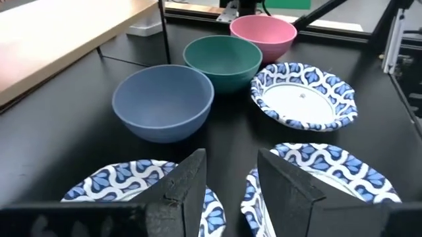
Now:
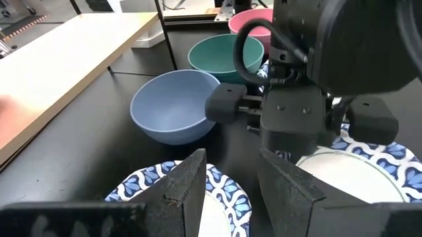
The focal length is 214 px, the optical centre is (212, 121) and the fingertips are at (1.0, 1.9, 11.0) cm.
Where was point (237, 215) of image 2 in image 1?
[209, 227]
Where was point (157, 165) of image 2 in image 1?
[132, 162]
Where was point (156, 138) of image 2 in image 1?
[137, 133]
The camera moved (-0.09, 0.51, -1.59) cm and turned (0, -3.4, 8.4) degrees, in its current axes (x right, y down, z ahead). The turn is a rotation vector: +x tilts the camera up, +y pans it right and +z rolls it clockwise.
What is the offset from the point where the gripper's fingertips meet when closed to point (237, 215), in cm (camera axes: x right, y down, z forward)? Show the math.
In image 1: (209, 227)
Lens distortion: small
Without the rotation = (209, 227) rotated by (0, 3.4, -8.4) degrees = (237, 226)
Disparity in y = 226 - 215 = 11 px
Pixels from centre = 226 - 121 = 105 px
Depth = (focal length * move down - pixels from centre * move ahead) / disparity = (214 * 0.51 - 105 * (-1.59)) / 11 = (109.14 - (-166.95)) / 11 = 276.09 / 11 = 25.1 cm
Right of the camera = (x - centre x) * depth / focal length = (237 - 212) * 25.1 / 214 = 2.9 cm
Down from the camera = (y - centre y) * depth / focal length = (215 - 121) * 25.1 / 214 = 11.0 cm
From the fingertips = (right, down, depth) - fingertips = (2.9, 11.0, 25.1) - (1.0, 1.9, 11.0) = (1.9, 9.1, 14.1) cm
Is that point where the fingertips would close? no
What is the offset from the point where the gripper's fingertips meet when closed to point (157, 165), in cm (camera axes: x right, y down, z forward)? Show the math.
In image 1: (132, 162)
Lens distortion: small
Without the rotation = (132, 162) rotated by (0, 3.4, -8.4) degrees = (153, 171)
Disparity in y = 171 - 165 = 6 px, too small to triangulate
Estimated depth ~ 28.8 cm
Right of the camera = (x - centre x) * depth / focal length = (157 - 212) * 28.8 / 214 = -7.4 cm
Down from the camera = (y - centre y) * depth / focal length = (165 - 121) * 28.8 / 214 = 5.9 cm
From the fingertips = (right, down, depth) - fingertips = (-7.4, 5.9, 28.8) - (1.0, 1.9, 11.0) = (-8.4, 4.0, 17.8) cm
Is that point where the fingertips would close? no
